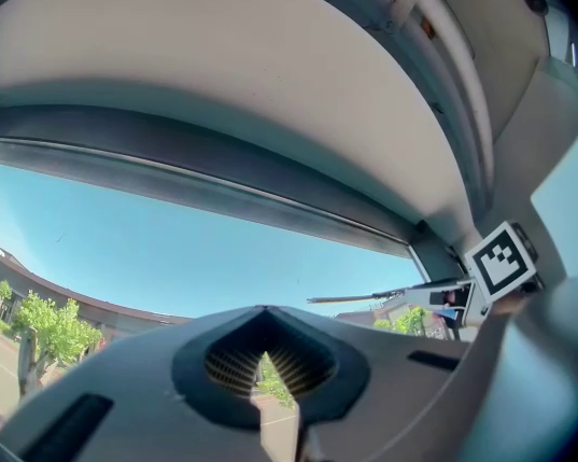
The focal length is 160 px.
Operator: Would you say the squeegee @ column 377, row 296 is behind the surface at column 280, row 151, depth-wise, from the camera's view?
Robot: nope
Operator: Which sits in front relative to the camera, the surface at column 343, row 136 or the surface at column 183, row 330?
Robot: the surface at column 183, row 330
Operator: what is distance of the surface at column 259, row 128 to the camera
Robot: 28.1cm
Operator: How far away does the surface at column 156, row 155 sit from the point where this was shot?
Robot: 22.0cm
Operator: Is the surface at column 261, row 204 out past 90cm from the camera?
Robot: nope
Operator: What's the distance from my viewpoint to the surface at column 270, row 115?
Robot: 26.4cm
